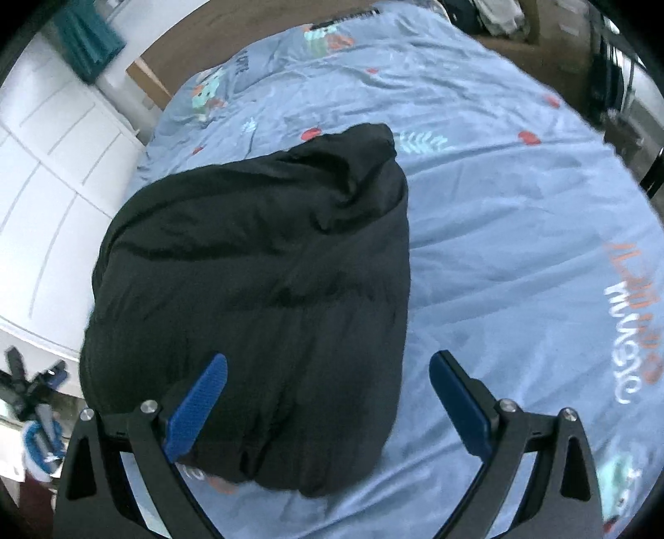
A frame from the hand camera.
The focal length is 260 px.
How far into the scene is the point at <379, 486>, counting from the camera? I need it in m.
about 0.164 meters
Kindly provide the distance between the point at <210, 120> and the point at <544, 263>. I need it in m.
about 0.939 meters
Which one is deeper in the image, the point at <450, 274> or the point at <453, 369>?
the point at <450, 274>
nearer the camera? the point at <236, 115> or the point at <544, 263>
the point at <544, 263>
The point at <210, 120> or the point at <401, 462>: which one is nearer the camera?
the point at <401, 462>
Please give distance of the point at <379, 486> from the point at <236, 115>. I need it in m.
about 0.849 meters
